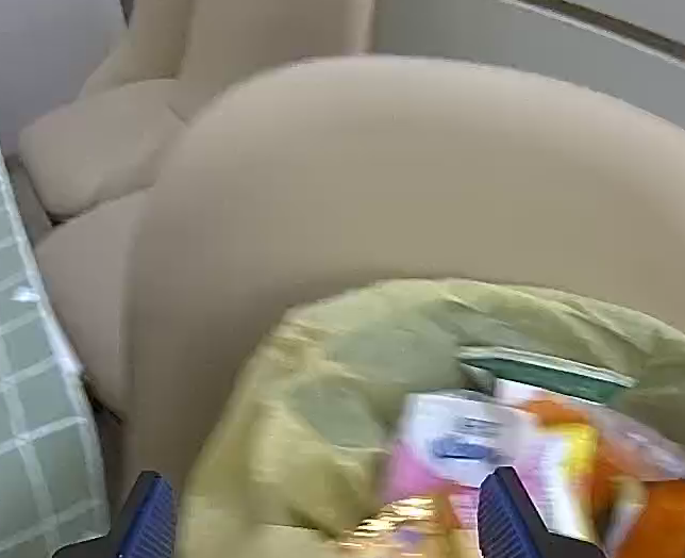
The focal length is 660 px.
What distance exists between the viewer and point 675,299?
0.903ft

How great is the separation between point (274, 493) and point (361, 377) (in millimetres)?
66

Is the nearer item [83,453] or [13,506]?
[13,506]

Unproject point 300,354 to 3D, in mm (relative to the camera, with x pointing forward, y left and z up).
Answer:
(261, 17, -30)

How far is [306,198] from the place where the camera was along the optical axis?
1.115 feet

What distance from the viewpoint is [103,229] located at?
1.04 m

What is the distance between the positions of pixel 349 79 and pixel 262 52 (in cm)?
63.7

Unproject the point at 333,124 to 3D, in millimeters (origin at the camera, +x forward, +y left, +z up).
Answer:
(330, 4, 79)

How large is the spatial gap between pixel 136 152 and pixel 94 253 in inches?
9.37

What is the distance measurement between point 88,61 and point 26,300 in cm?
208.0

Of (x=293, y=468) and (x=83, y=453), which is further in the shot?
(x=83, y=453)

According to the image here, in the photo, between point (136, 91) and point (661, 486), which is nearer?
point (661, 486)

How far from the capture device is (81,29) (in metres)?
2.09

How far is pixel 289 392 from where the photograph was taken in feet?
0.79

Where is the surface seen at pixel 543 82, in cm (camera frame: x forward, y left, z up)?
(30.5, -9.9, 9.8)

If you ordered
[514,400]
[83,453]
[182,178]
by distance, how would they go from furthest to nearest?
[182,178]
[83,453]
[514,400]

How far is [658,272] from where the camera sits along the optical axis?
0.28 metres

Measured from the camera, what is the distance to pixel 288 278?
1.157ft

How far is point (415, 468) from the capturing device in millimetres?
234

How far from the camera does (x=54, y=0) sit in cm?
197.0

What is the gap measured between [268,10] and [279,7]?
0.02 m

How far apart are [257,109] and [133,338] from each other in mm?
161

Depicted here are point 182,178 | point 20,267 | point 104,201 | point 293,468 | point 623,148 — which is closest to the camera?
point 293,468
